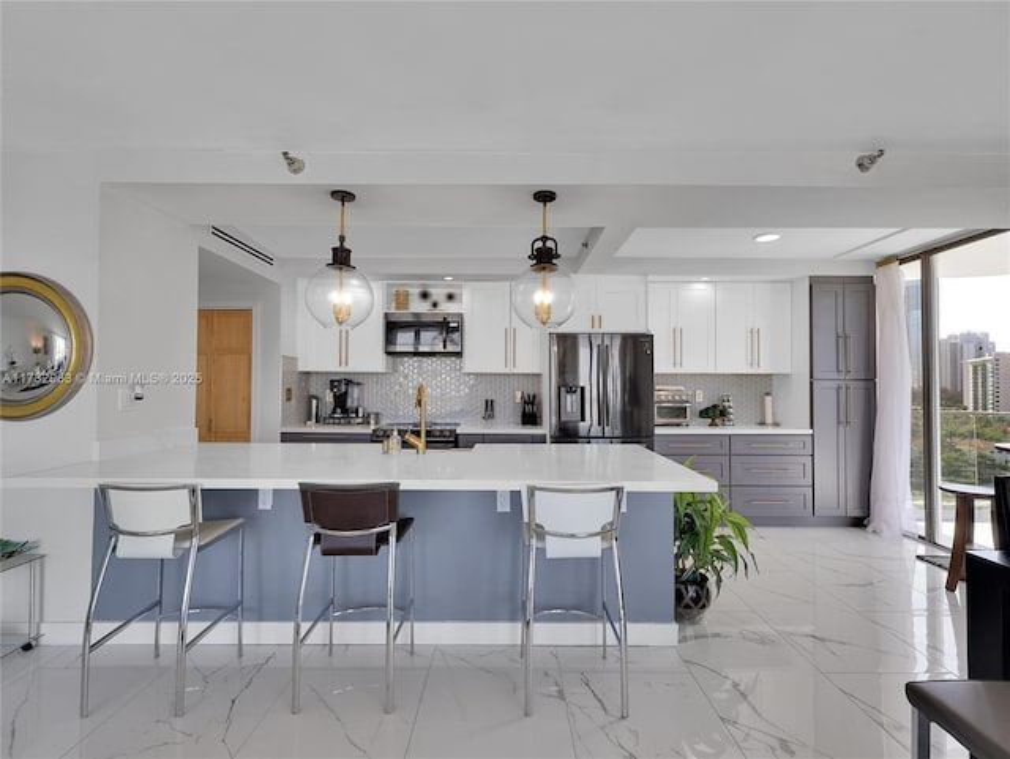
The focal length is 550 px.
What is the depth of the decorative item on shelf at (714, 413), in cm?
555.9
